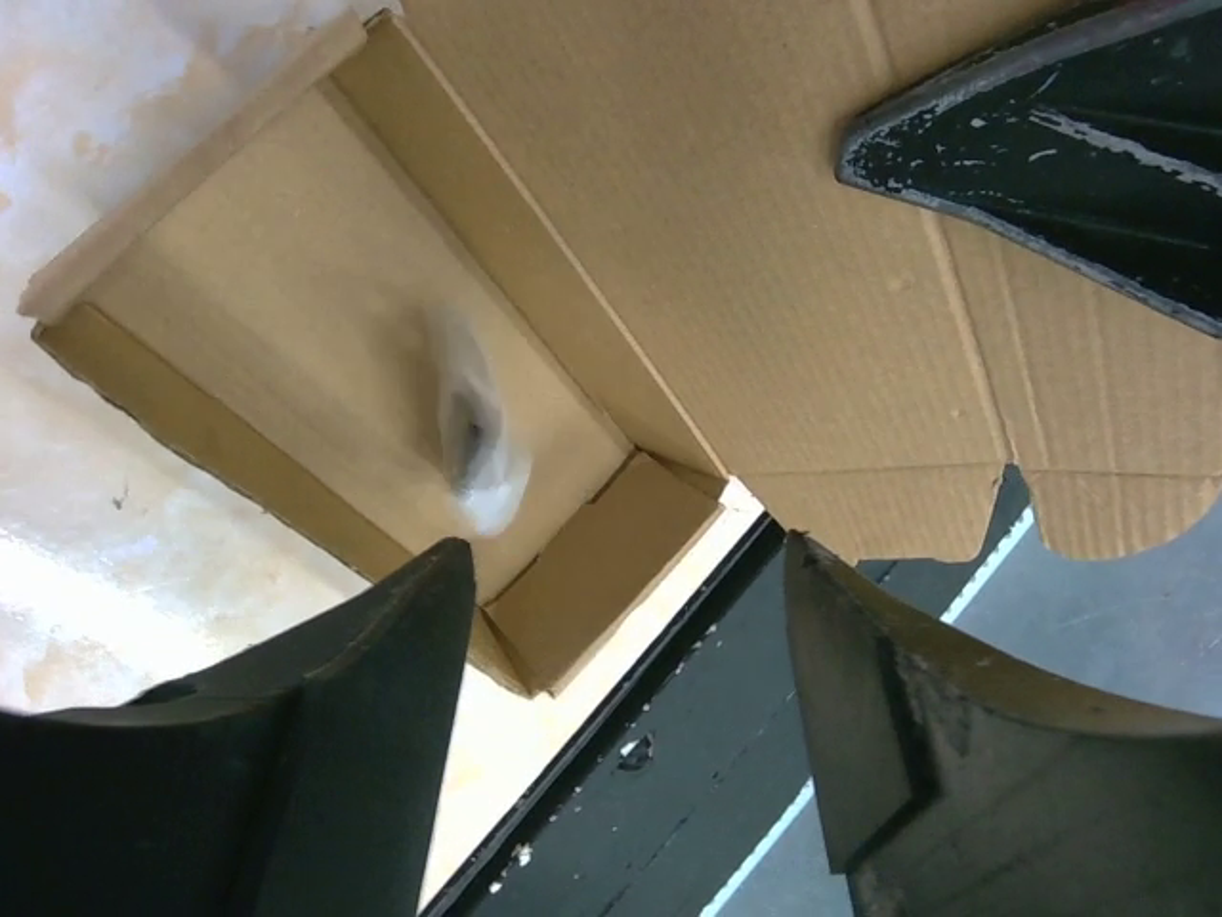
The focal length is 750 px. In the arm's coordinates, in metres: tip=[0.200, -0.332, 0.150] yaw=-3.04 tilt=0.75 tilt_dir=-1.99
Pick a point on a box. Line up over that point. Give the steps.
Box: at (600, 167)
Going straight down, the gripper lands at: (487, 446)
Error right in the image ≈ 0.012 m
Error up in the image ≈ 0.079 m
Image right, in the arm's axes = (cos(yaw), sin(yaw)) = (cos(-3.04), sin(-3.04)) = (-0.995, -0.101)
Image up, in the arm's axes = (-sin(yaw), cos(yaw)) = (0.101, -0.995)
Move = error right × image right + error up × image up = 0.012 × (-0.995, -0.101) + 0.079 × (0.101, -0.995) = (-0.004, -0.080) m
New position = tip + move = (0.200, -0.332) + (-0.004, -0.080) = (0.196, -0.412) m
Distance to move = √((-0.004)² + (-0.080)²) = 0.080 m
Lined up already (within 0.02 m)? 0.080 ≥ 0.02, so no
